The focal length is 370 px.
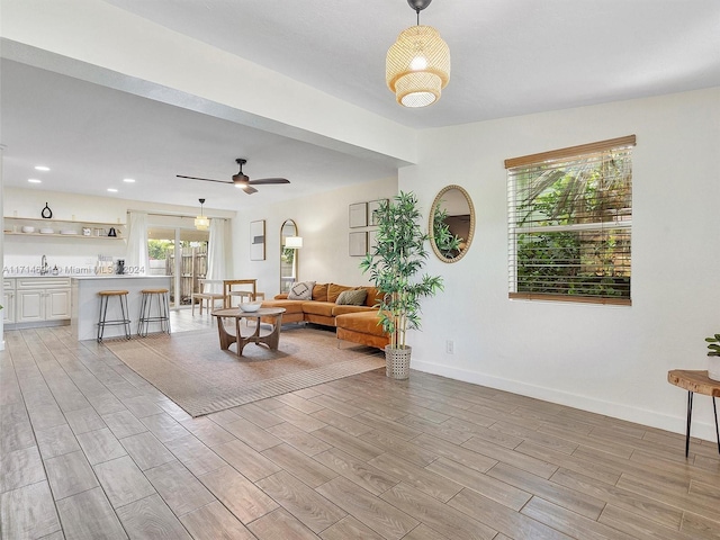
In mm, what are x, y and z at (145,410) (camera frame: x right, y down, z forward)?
(-1728, 1129, 2969)

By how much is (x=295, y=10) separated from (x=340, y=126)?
4.15 ft

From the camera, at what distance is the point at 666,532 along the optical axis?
163cm

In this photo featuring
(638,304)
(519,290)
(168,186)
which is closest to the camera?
(638,304)

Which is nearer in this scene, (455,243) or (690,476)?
(690,476)

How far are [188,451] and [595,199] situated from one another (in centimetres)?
352

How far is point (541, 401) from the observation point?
3186 mm

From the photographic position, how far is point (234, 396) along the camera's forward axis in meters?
3.27

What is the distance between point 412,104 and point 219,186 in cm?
560

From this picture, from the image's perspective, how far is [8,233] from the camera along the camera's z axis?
6.83m

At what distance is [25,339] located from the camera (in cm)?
568

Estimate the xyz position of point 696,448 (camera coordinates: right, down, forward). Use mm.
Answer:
(2197, 1162, 2400)

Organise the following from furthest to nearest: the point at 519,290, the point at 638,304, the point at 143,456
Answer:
1. the point at 519,290
2. the point at 638,304
3. the point at 143,456

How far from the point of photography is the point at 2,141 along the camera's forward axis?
436 cm

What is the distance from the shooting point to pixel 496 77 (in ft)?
8.76

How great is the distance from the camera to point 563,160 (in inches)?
124

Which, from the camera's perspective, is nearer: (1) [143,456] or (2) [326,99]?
(1) [143,456]

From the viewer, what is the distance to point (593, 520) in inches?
67.2

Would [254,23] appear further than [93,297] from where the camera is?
No

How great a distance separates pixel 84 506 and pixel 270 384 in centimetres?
188

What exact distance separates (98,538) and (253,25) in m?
2.74

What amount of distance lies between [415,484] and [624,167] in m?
2.76

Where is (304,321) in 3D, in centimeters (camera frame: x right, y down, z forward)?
(-101, 93, 671)
